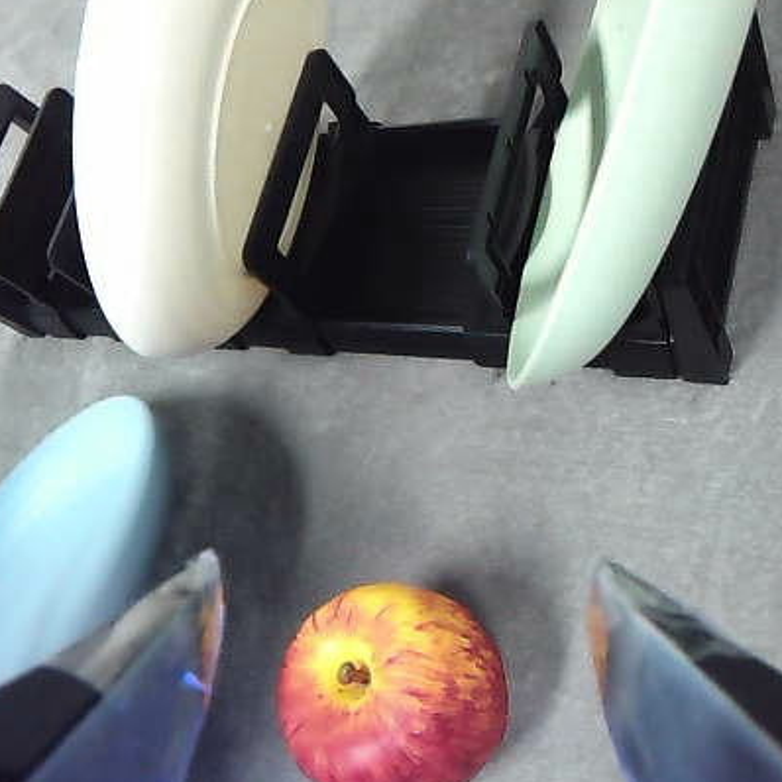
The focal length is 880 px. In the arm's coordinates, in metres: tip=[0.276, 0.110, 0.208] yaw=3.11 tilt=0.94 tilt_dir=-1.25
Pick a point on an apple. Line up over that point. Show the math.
Apple: pixel (391, 694)
Where the gripper would land: (656, 753)
Error right in the picture ≈ -0.065 m
Error up in the picture ≈ 0.011 m
Picture right, in the arm's axes = (cos(yaw), sin(yaw)) = (cos(3.11), sin(3.11)) = (-1.000, 0.032)
Picture up, in the arm's axes = (-sin(yaw), cos(yaw)) = (-0.032, -1.000)
Move = error right × picture right + error up × picture up = -0.065 × (-1.000, 0.032) + 0.011 × (-0.032, -1.000) = (0.065, -0.013) m
New position = tip + move = (0.276, 0.110) + (0.065, -0.013) = (0.341, 0.097) m
Distance to move = √(0.065² + (-0.013)²) = 0.066 m
Lined up before moving (within 0.02 m)? 0.066 ≥ 0.02, so no
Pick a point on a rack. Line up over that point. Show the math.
Rack: pixel (391, 223)
Where the gripper would land: (656, 753)
Error right in the picture ≈ -0.092 m
Error up in the picture ≈ 0.238 m
Picture right, in the arm's axes = (cos(yaw), sin(yaw)) = (cos(3.11), sin(3.11)) = (-1.000, 0.032)
Picture up, in the arm's axes = (-sin(yaw), cos(yaw)) = (-0.032, -1.000)
Move = error right × picture right + error up × picture up = -0.092 × (-1.000, 0.032) + 0.238 × (-0.032, -1.000) = (0.084, -0.241) m
New position = tip + move = (0.276, 0.110) + (0.084, -0.241) = (0.360, -0.131) m
Distance to move = √(0.084² + (-0.241)²) = 0.255 m
Lined up before moving (within 0.02 m)? 0.255 ≥ 0.02, so no
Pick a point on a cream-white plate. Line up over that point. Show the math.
Cream-white plate: pixel (185, 130)
Where the gripper would land: (656, 753)
Error right in the picture ≈ -0.097 m
Error up in the picture ≈ 0.171 m
Picture right, in the arm's axes = (cos(yaw), sin(yaw)) = (cos(3.11), sin(3.11)) = (-1.000, 0.032)
Picture up, in the arm's axes = (-sin(yaw), cos(yaw)) = (-0.032, -1.000)
Move = error right × picture right + error up × picture up = -0.097 × (-1.000, 0.032) + 0.171 × (-0.032, -1.000) = (0.092, -0.174) m
New position = tip + move = (0.276, 0.110) + (0.092, -0.174) = (0.368, -0.064) m
Distance to move = √(0.092² + (-0.174)²) = 0.197 m
Lined up before moving (within 0.02 m)? 0.197 ≥ 0.02, so no
